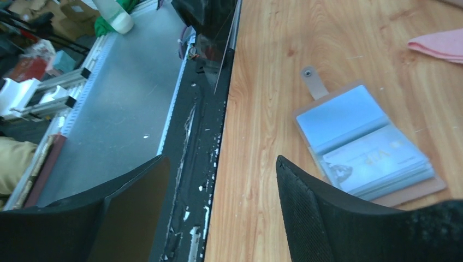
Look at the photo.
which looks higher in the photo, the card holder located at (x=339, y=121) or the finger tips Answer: the card holder located at (x=339, y=121)
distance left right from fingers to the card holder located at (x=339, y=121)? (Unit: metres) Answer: right: 0.148
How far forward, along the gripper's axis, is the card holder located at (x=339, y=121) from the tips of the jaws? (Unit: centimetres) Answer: 12.2
